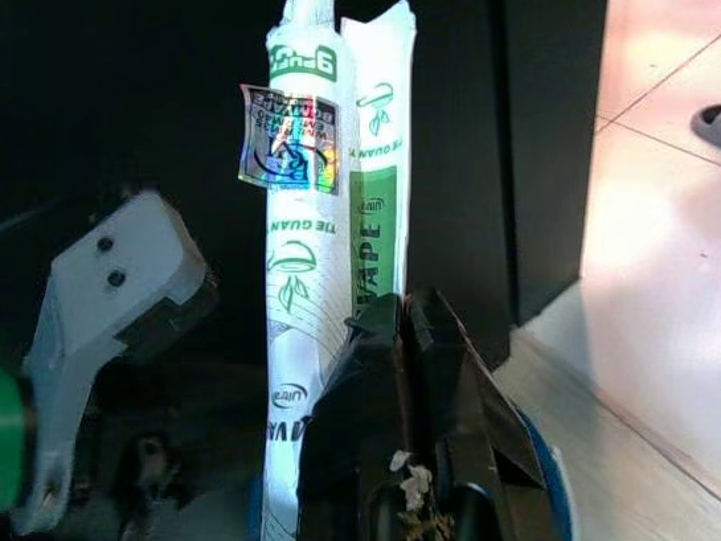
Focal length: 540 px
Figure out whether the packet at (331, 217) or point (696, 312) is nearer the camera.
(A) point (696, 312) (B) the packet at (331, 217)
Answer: (B)
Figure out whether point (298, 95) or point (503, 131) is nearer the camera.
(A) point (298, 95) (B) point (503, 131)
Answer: (A)
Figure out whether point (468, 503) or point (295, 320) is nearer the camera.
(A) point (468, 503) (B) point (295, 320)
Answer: (A)
